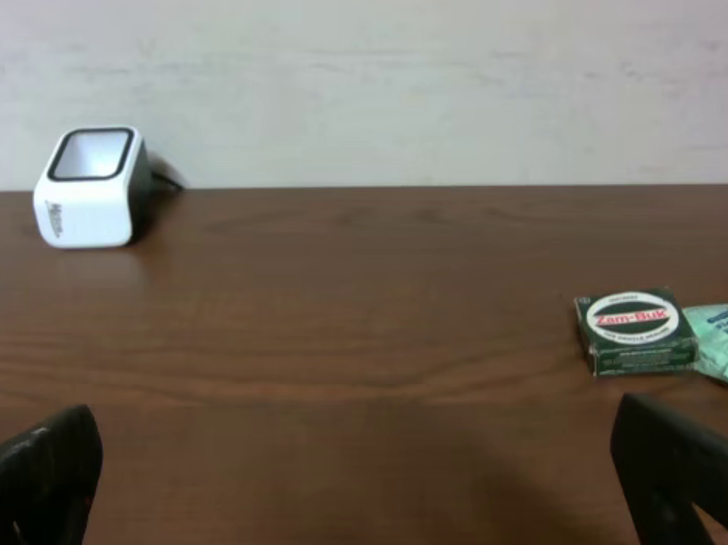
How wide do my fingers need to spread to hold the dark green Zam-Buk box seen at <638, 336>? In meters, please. 0.070 m
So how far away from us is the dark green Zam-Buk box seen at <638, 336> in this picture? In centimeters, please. 33.3 cm
